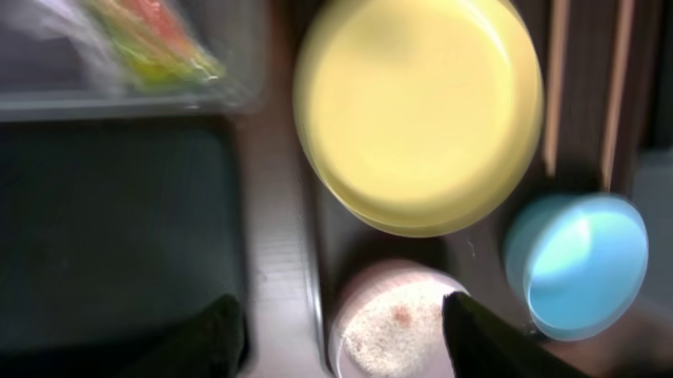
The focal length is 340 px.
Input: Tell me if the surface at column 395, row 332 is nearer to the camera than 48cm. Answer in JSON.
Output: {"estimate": true}
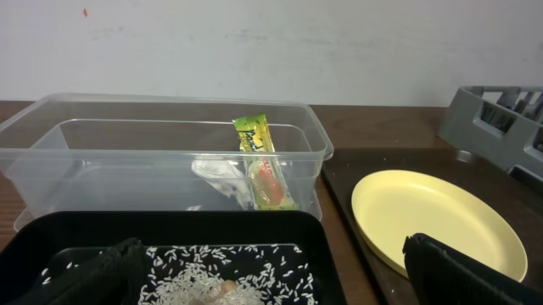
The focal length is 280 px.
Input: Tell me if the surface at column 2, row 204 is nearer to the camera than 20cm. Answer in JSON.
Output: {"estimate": false}
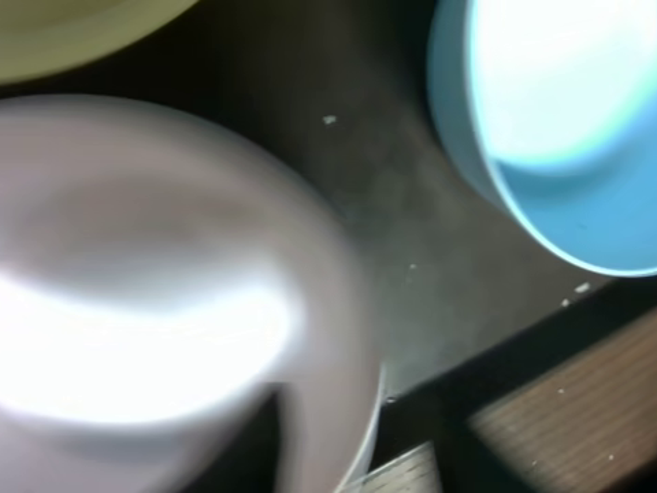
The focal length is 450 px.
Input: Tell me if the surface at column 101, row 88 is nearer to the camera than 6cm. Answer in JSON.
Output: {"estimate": false}
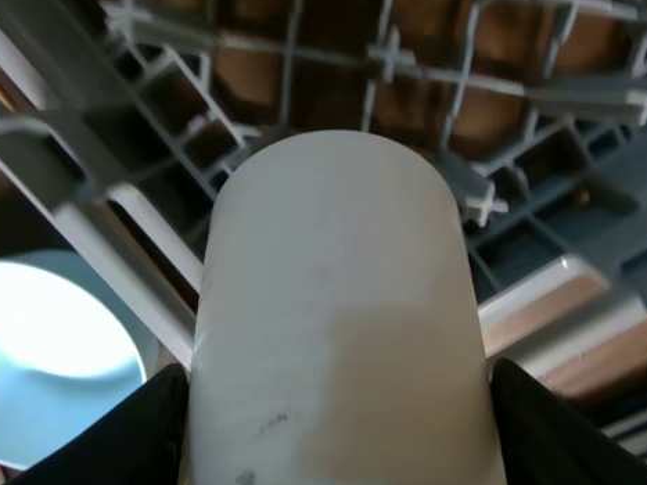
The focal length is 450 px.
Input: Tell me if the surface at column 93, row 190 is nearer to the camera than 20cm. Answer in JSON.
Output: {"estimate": true}
